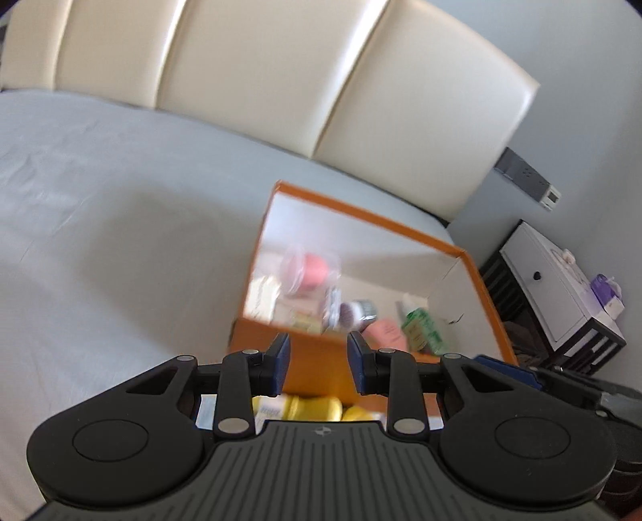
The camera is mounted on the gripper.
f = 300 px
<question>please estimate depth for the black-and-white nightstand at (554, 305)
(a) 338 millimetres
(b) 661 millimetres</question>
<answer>b</answer>
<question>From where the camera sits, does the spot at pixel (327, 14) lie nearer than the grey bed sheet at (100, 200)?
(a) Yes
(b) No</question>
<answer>b</answer>
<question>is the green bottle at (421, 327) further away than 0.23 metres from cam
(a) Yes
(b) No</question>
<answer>a</answer>
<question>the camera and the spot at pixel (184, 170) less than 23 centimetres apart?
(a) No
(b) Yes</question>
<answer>a</answer>
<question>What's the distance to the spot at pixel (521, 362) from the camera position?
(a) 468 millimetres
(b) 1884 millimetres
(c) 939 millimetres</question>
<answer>c</answer>
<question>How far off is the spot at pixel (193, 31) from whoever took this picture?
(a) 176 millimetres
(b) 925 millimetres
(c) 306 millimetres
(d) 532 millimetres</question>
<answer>d</answer>
